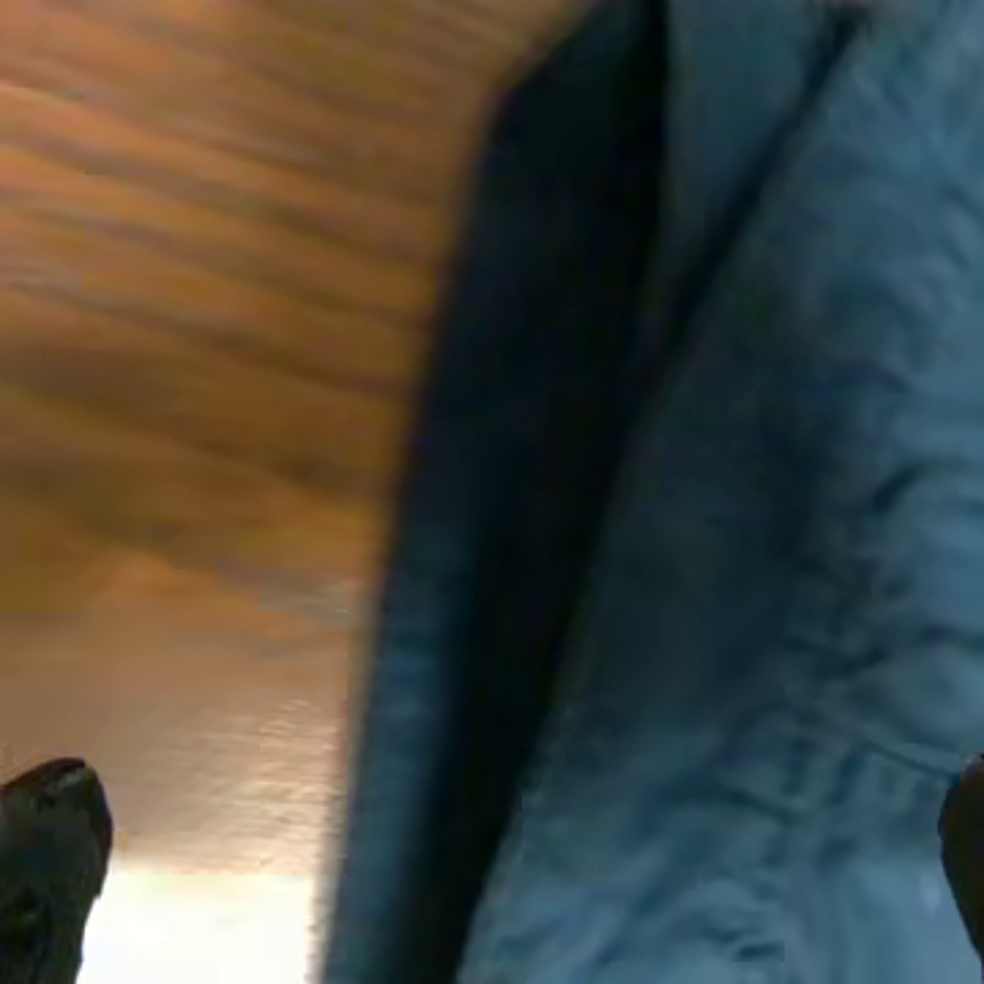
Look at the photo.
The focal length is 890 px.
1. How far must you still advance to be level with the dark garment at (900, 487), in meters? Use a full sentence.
The axial distance from the jaws to the dark garment at (900, 487) is 0.090 meters.
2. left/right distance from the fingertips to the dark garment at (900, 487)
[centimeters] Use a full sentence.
Measured sideways from the fingers, the position of the dark garment at (900, 487) is 7.5 centimeters to the right.
